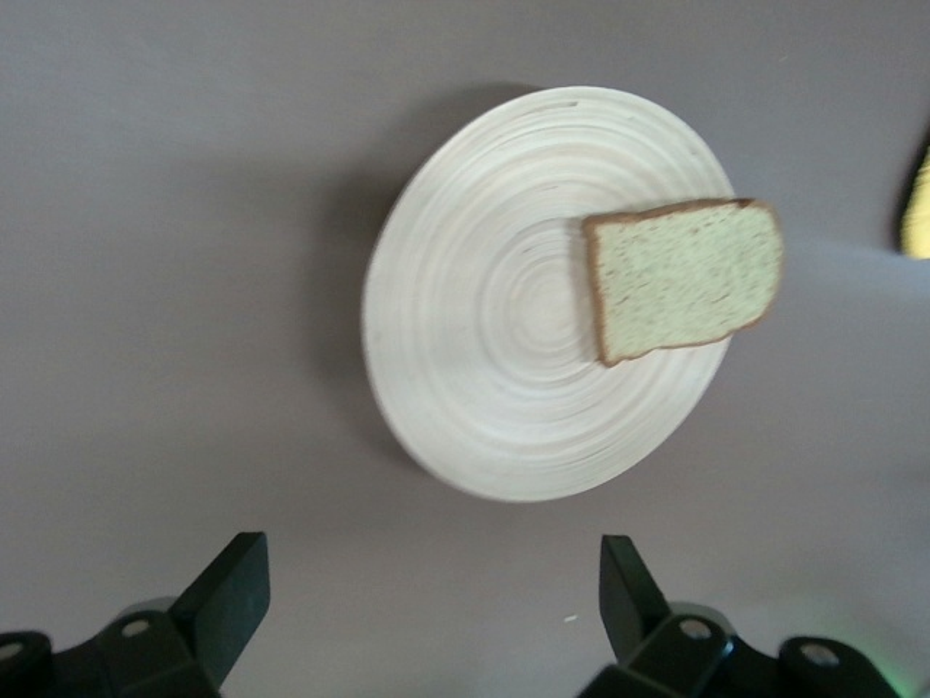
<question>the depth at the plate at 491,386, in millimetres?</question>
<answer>The depth is 432 millimetres.</answer>
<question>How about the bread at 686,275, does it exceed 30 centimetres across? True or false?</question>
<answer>false</answer>
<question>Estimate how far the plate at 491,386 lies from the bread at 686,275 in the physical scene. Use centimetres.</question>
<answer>Looks like 16.8 centimetres.</answer>
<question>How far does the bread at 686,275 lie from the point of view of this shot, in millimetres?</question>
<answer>About 422 millimetres.</answer>
